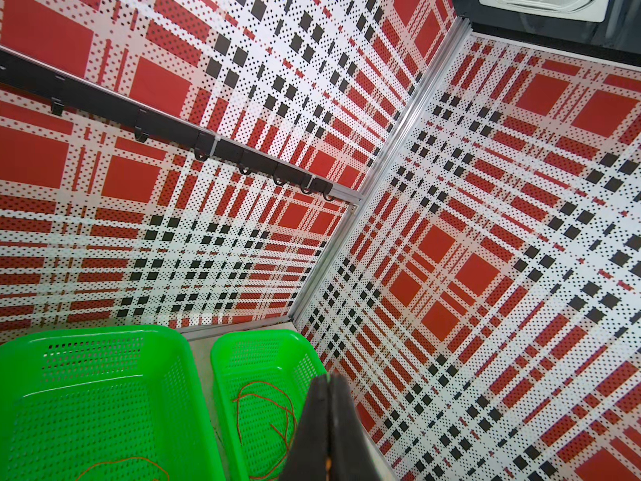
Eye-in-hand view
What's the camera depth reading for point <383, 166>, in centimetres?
78.5cm.
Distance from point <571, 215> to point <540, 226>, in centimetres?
5.4cm.
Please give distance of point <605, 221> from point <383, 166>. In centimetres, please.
48.7cm.
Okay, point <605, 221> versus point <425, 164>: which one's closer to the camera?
Point <605, 221>.
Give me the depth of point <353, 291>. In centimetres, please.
84.8cm.
